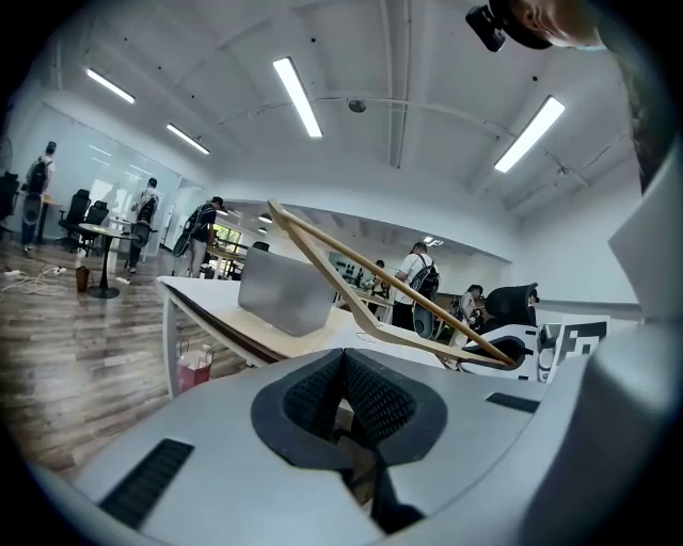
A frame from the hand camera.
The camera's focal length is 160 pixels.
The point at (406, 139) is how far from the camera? about 247 centimetres
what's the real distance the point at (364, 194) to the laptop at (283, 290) about 358 centimetres
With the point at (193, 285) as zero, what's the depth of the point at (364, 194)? about 289 centimetres
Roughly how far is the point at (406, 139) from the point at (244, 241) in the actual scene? about 687 centimetres
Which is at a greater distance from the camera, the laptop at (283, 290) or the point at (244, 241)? the point at (244, 241)
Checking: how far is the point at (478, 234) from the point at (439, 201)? about 121 centimetres
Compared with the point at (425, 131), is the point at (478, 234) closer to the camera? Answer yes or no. no
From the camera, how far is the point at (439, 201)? about 320 centimetres
